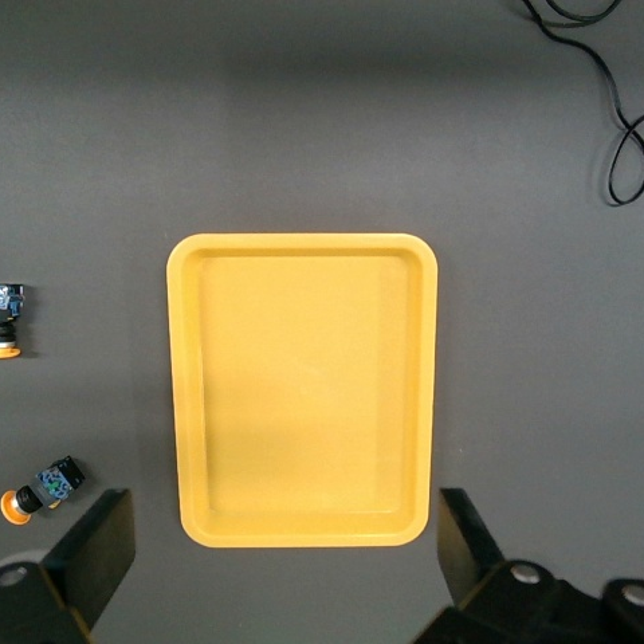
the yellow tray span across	265 mm
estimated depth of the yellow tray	550 mm
